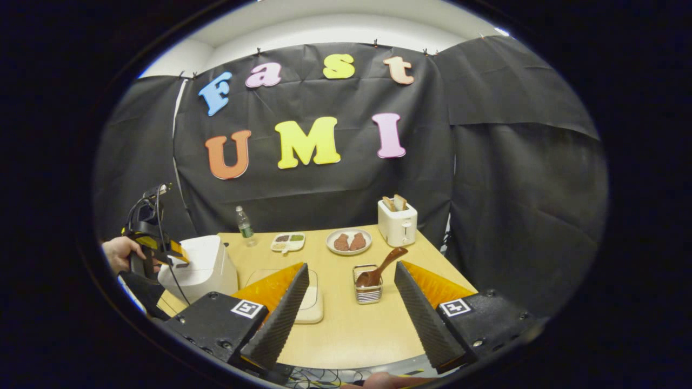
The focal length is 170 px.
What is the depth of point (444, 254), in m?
1.115
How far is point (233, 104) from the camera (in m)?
0.695
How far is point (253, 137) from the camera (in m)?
0.809
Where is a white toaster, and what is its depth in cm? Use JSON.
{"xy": [397, 223], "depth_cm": 62.0}
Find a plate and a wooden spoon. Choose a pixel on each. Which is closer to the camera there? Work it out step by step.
Plate: pixel (349, 231), depth ≈ 80.1 cm
Wooden spoon: pixel (368, 279), depth ≈ 39.8 cm
Compare the depths: 39.8 < 80.1
Closer to the camera: wooden spoon
